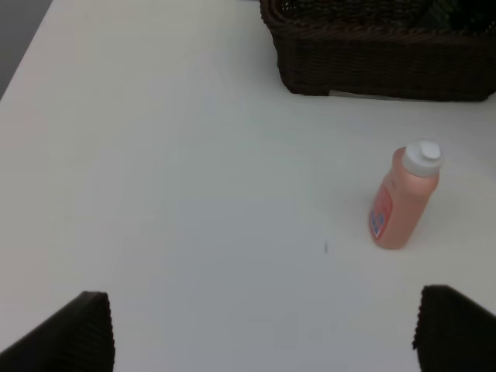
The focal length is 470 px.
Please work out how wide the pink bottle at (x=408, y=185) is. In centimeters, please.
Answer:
The pink bottle at (x=408, y=185): about 3.8cm.
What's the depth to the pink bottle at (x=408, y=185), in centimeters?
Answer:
Around 34.1cm.
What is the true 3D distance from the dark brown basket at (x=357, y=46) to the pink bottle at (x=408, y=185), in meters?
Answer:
Around 0.179m.
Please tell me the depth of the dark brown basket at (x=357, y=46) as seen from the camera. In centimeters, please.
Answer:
About 45.8cm.
